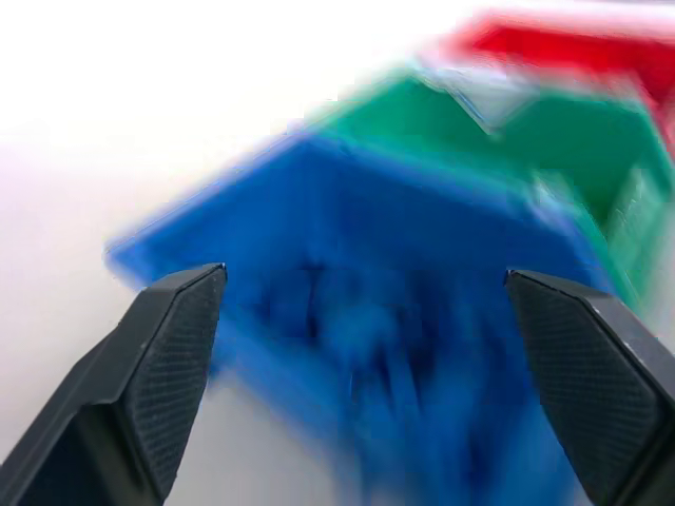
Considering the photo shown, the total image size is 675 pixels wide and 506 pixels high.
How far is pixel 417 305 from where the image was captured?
0.745 ft

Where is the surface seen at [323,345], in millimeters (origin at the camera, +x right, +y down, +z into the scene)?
(-7, 48, 219)

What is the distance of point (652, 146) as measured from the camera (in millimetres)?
247

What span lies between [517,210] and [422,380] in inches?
3.44

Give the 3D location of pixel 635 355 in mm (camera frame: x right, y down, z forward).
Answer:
(44, 15, 60)

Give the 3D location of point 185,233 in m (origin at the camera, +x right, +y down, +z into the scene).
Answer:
(-0.070, -0.010, 0.192)

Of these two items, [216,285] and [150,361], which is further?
[216,285]

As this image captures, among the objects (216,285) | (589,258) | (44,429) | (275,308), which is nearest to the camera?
(44,429)

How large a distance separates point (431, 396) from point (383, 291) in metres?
0.069

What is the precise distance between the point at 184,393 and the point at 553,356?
0.230ft

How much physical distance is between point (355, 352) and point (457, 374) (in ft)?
0.164

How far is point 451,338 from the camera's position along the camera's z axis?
0.207 metres

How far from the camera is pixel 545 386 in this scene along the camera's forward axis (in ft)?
0.274

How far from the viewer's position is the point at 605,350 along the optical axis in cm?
6.5

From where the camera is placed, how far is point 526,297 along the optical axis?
0.093 m

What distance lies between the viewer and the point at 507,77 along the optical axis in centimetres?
29.7

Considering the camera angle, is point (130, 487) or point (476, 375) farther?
point (476, 375)

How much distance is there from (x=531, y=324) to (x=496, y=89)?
0.845 ft

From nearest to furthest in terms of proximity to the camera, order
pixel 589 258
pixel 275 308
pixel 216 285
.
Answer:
pixel 216 285
pixel 589 258
pixel 275 308

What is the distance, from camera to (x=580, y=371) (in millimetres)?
71

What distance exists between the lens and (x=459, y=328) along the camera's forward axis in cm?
20.8

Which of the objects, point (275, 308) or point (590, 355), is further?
point (275, 308)

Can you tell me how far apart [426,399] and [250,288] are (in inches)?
4.10
